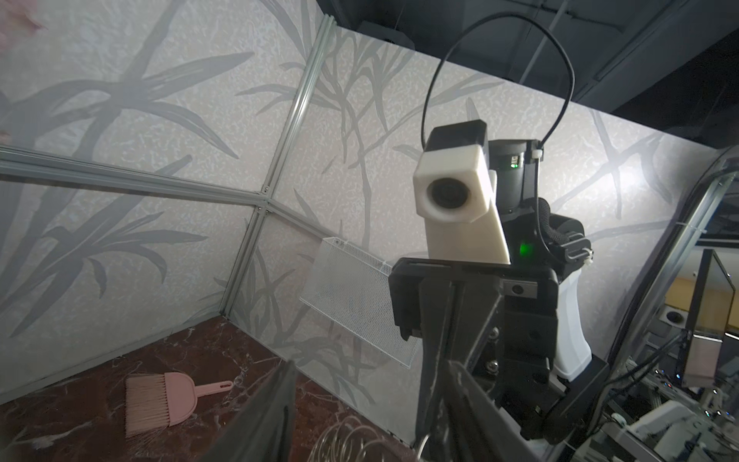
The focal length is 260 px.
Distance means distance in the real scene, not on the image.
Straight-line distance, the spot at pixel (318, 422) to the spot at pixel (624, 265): 83.5 cm.
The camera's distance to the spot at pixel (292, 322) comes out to 86.5 cm.
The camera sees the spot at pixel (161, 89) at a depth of 48.9 cm.
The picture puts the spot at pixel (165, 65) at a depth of 48.1 cm.
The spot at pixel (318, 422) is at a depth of 64.5 cm.
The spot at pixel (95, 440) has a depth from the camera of 43.1 cm.
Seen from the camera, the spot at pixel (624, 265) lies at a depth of 63.0 cm.
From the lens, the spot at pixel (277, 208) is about 84.6 cm away.
